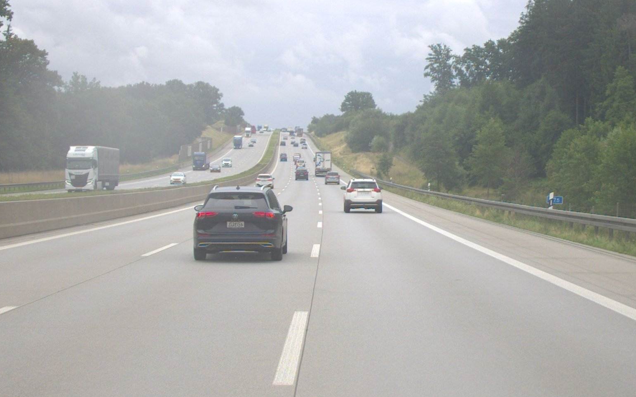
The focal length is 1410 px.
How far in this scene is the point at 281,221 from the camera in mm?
24912

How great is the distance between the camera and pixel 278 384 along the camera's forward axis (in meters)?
10.8

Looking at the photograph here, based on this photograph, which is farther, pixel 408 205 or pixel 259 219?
pixel 408 205

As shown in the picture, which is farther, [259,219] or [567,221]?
[567,221]

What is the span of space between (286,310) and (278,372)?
17.4 ft

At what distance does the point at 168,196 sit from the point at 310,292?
53.5 m

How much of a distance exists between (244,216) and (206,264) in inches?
63.5

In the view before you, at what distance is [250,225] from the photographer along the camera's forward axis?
971 inches

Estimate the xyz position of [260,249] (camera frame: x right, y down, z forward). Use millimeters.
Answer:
(-1014, 885, 24814)

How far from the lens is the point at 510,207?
191ft

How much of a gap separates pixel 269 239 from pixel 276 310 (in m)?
7.74

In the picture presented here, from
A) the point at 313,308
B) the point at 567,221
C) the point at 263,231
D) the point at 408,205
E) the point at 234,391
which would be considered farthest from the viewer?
the point at 408,205

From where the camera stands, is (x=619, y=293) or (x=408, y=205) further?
(x=408, y=205)

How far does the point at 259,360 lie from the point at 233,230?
41.4ft

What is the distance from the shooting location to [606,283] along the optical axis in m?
21.7

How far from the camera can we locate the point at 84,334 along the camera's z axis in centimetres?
1410

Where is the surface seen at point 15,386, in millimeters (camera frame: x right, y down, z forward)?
(-2258, 1397, 10557)

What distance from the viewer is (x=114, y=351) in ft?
41.7

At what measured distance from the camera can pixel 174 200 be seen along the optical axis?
244ft

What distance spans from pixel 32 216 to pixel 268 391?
101 feet

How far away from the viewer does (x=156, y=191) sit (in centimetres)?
6786

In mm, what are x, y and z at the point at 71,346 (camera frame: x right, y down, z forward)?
(-2283, 1360, 13093)

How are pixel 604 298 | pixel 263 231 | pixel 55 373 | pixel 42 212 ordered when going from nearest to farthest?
pixel 55 373 → pixel 604 298 → pixel 263 231 → pixel 42 212
